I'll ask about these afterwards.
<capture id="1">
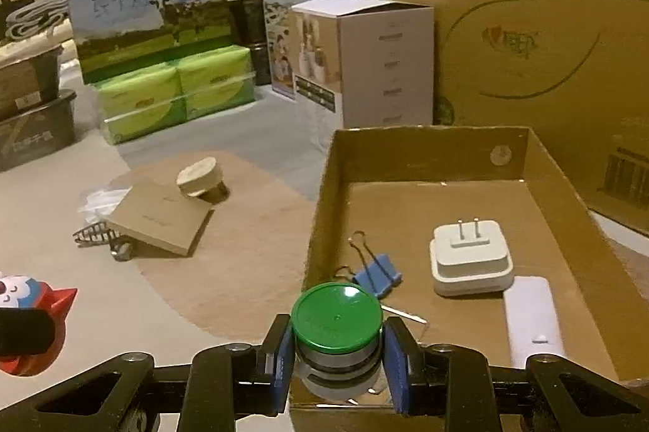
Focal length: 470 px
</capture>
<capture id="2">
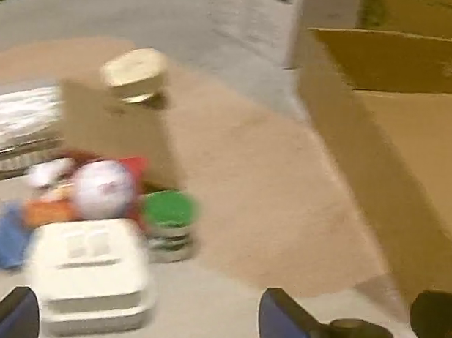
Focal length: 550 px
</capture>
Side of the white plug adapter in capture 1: right.
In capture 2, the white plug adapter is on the left.
